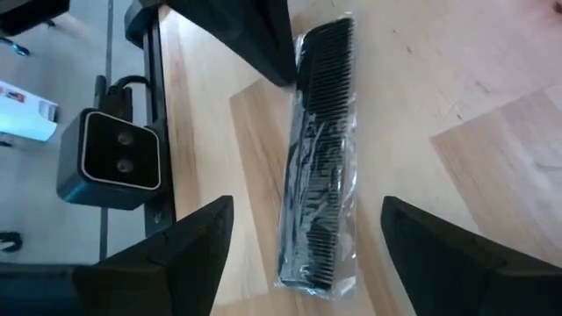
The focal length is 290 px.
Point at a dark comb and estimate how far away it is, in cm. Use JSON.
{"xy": [313, 198], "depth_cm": 12.7}
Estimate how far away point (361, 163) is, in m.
0.12
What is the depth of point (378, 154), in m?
0.12
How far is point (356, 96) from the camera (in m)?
0.13
